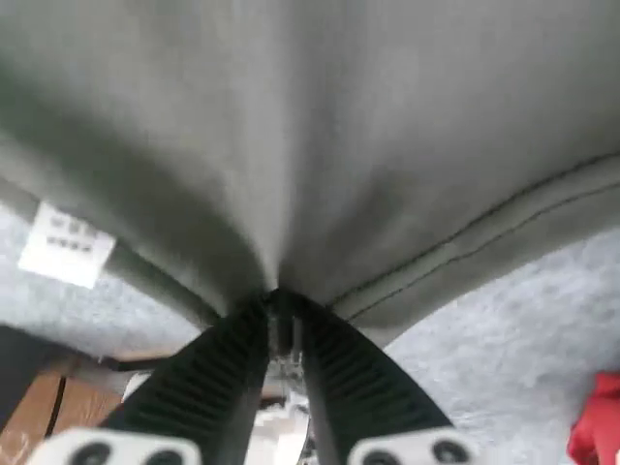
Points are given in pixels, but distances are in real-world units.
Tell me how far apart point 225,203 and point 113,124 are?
33 millimetres

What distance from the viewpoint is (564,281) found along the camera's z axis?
0.453 feet

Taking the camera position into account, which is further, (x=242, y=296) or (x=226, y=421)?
(x=242, y=296)

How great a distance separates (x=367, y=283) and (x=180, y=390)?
6.2 centimetres

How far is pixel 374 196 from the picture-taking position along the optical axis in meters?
0.11

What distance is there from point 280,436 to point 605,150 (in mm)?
216

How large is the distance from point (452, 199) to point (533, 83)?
3.2 centimetres

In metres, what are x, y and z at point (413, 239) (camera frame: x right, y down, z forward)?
(0.026, 0.002, 0.120)

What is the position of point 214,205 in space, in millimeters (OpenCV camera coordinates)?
(-29, -7, 120)

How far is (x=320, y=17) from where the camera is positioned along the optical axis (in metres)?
0.09

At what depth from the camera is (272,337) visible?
0.12 m

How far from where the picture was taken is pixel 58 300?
0.19 meters

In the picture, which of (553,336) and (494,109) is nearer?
(494,109)

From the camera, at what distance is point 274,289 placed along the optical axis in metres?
0.13

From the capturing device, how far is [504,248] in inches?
4.48

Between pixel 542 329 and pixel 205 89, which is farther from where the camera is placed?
pixel 542 329

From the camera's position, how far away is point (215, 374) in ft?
0.31
